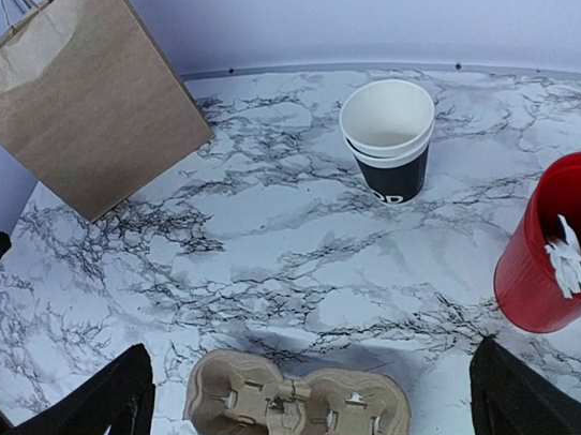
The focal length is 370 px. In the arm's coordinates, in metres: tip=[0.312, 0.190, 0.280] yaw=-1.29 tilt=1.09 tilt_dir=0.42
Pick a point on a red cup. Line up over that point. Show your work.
Red cup: at (578, 186)
Going straight down, the gripper lands at: (381, 395)
Gap right in the picture ≈ 0.189 m
Gap up in the picture ≈ 0.127 m
Picture right, in the arm's axes = (cos(yaw), sin(yaw)) = (cos(-1.29), sin(-1.29)) = (0.277, -0.961)
Picture up, in the arm's axes = (-sin(yaw), cos(yaw)) = (0.961, 0.277)
Move = gap right × picture right + gap up × picture up = 0.189 × (0.277, -0.961) + 0.127 × (0.961, 0.277) = (0.174, -0.146) m
New position = tip + move = (0.312, 0.190) + (0.174, -0.146) = (0.486, 0.044) m
Distance to move = √(0.174² + (-0.146)²) = 0.227 m
Lined up before moving (within 0.02 m)? 0.227 ≥ 0.02, so no
